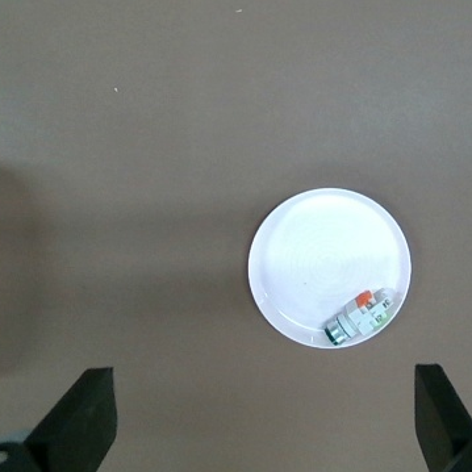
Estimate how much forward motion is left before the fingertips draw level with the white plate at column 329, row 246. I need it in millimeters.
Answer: 421 mm.
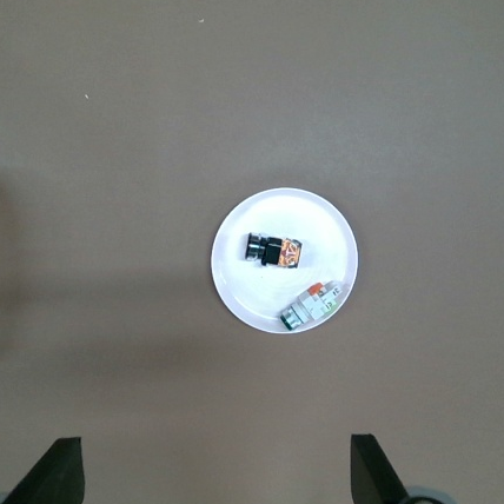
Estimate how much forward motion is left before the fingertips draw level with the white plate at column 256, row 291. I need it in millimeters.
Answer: 431 mm.
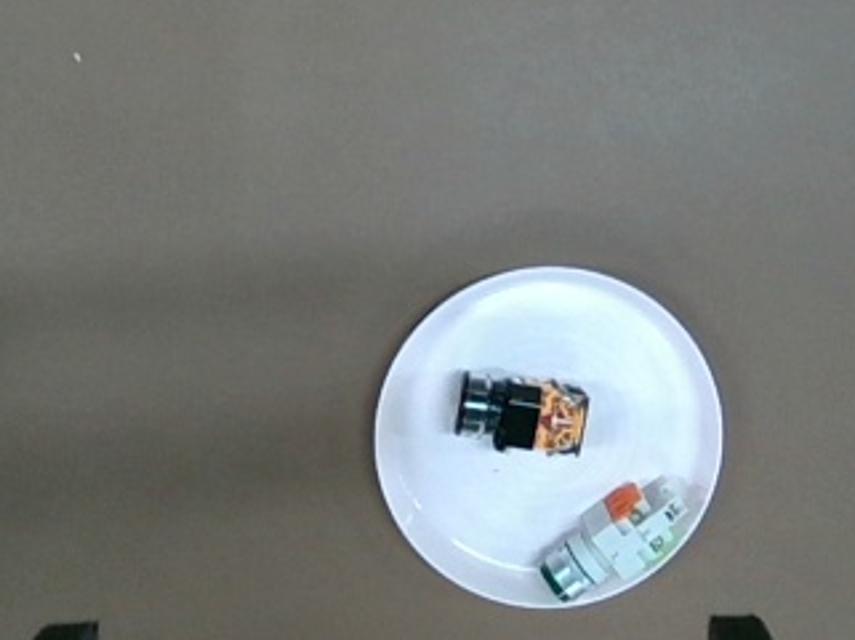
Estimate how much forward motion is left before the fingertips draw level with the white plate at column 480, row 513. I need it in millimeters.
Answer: 386 mm.
